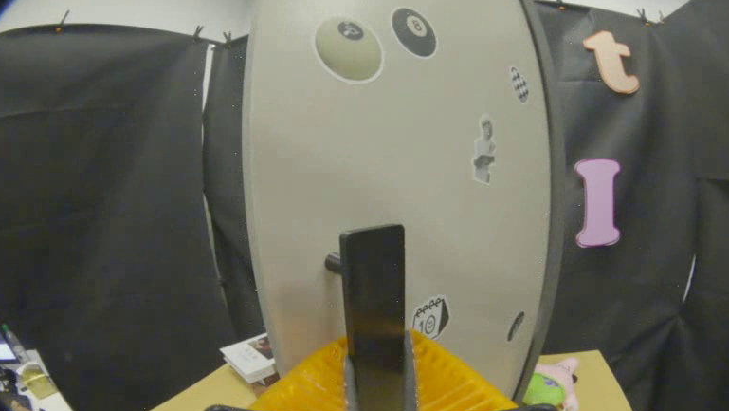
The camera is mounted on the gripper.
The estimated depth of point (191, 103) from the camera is 105.0 centimeters.
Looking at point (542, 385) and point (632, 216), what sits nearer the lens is point (542, 385).
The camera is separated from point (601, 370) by 54.5 centimeters.
